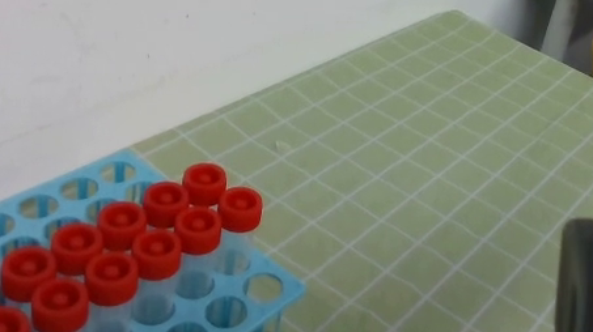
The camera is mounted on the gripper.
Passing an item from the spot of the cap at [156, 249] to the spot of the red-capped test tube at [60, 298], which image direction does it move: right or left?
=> Left
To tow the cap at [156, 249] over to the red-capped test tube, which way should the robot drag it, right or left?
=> Left
